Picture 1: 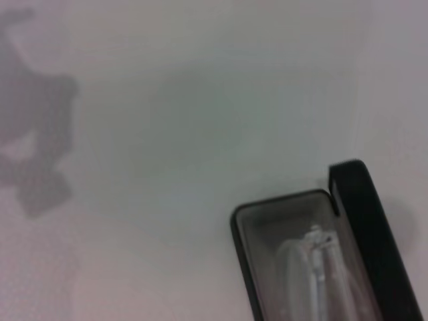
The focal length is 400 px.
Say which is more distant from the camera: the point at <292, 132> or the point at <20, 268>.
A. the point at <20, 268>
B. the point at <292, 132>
B. the point at <292, 132>
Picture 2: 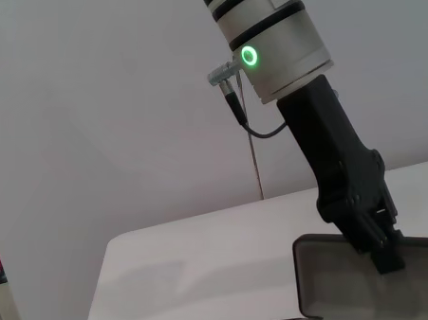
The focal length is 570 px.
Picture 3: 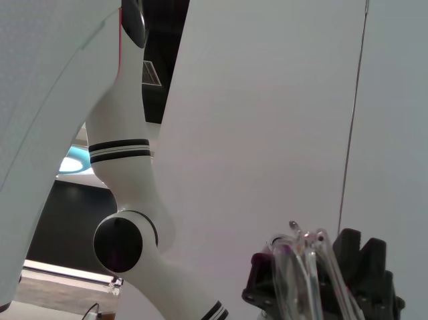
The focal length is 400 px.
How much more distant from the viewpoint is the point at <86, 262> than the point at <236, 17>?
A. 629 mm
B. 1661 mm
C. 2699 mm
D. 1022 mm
C. 2699 mm
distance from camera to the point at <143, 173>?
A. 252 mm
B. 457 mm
B. 457 mm
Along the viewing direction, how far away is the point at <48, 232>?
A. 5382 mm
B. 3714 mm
B. 3714 mm
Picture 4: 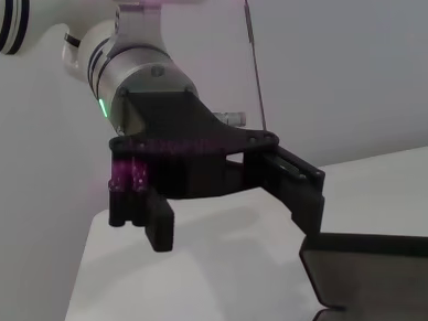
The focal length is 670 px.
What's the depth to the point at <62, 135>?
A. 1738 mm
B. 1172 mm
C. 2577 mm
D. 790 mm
D. 790 mm
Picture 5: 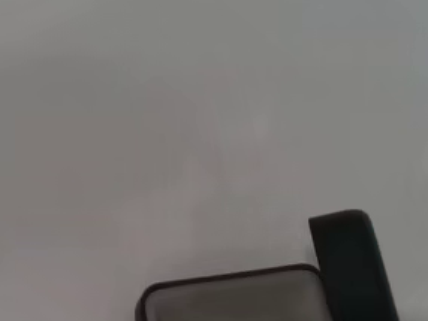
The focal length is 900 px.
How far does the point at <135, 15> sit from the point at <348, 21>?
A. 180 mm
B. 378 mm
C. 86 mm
C. 86 mm
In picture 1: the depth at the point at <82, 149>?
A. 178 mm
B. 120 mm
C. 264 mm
C. 264 mm
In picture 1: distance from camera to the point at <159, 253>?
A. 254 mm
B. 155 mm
A. 254 mm
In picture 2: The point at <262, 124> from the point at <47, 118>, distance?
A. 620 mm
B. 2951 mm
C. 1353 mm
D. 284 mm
D. 284 mm
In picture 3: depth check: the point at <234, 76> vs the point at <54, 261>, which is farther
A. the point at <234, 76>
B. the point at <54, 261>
B. the point at <54, 261>
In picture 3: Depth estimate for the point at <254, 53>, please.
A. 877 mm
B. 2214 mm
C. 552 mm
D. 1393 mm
A. 877 mm
